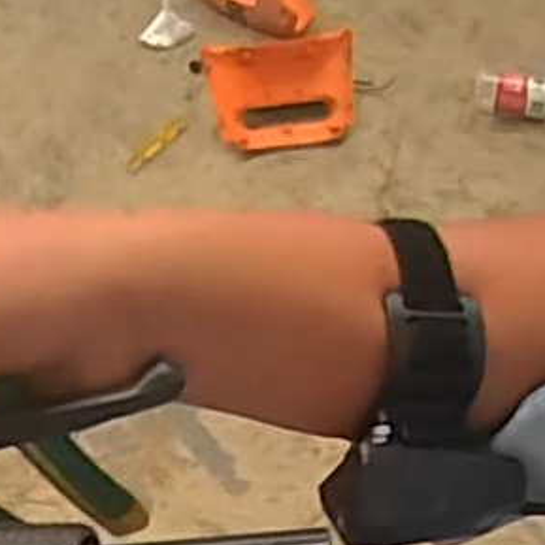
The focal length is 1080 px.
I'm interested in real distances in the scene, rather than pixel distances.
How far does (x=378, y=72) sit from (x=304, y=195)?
335mm

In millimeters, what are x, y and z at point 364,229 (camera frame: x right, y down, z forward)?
(33, -15, 389)

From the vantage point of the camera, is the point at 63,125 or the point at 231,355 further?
the point at 63,125

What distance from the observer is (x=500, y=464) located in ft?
1.238

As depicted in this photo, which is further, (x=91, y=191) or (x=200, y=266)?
(x=91, y=191)

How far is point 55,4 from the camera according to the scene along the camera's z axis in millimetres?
2144

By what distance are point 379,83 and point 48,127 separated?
1.882ft

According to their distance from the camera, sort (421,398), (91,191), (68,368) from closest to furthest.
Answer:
(68,368) → (421,398) → (91,191)

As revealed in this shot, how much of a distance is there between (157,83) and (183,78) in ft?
0.172

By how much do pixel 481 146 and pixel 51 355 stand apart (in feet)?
4.966

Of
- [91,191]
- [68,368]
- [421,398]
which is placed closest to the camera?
[68,368]

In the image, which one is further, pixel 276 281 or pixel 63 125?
pixel 63 125

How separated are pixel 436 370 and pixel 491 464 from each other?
0.131 feet

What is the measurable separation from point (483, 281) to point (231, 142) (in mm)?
1462

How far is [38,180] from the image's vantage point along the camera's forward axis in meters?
1.793

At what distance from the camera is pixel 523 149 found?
5.734ft

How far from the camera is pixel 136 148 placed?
1.902 m

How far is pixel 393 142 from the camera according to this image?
1.811 m

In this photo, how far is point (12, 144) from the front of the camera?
1.822 m

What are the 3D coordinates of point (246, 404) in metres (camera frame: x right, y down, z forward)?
(-0.009, 0.046, 0.380)

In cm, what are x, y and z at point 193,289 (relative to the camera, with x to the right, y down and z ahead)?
(-2.5, 0.6, 34.6)

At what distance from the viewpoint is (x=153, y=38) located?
2068 mm

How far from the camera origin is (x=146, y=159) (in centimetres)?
180.9
